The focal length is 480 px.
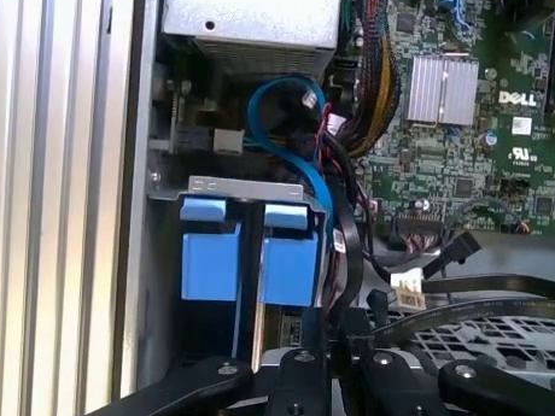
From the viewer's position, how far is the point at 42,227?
13.42 inches

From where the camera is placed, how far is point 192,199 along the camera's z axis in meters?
0.184

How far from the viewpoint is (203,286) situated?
0.188m

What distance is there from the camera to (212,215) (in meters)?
0.179

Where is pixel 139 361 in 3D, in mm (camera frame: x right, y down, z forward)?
(-55, 61, 196)

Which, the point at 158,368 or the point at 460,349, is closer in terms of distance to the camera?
the point at 158,368

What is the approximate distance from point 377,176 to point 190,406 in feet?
0.785

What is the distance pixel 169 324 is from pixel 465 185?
20.9 cm

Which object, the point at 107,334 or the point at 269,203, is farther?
the point at 107,334

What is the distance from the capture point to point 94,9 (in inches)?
12.71

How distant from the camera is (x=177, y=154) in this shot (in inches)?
7.92

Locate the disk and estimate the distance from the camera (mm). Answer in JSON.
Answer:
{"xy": [291, 270], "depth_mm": 188}

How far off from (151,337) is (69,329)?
0.161 metres

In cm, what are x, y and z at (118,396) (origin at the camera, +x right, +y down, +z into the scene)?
(-5.8, 6.9, 18.1)

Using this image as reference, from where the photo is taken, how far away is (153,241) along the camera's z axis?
19.6cm

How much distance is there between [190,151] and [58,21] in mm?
198

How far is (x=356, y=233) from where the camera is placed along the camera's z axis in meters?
0.221

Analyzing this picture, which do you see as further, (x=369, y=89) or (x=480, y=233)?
(x=480, y=233)
